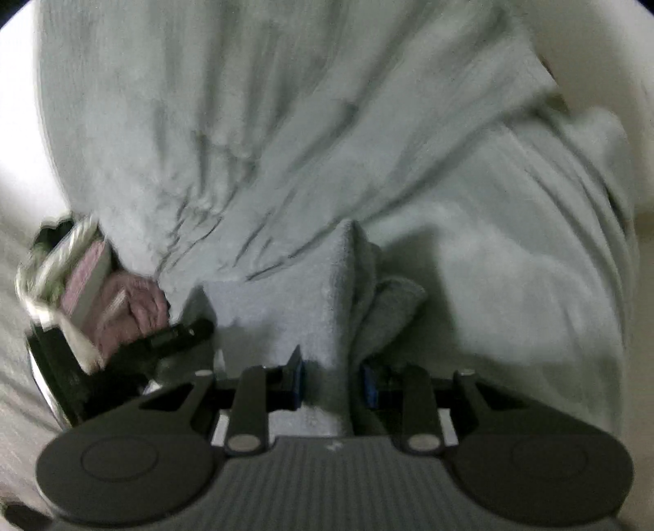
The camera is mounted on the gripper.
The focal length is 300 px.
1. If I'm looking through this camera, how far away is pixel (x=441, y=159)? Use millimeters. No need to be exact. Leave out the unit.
147
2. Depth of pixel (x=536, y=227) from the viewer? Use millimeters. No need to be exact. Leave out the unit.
113
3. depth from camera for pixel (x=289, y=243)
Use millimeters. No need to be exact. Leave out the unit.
243
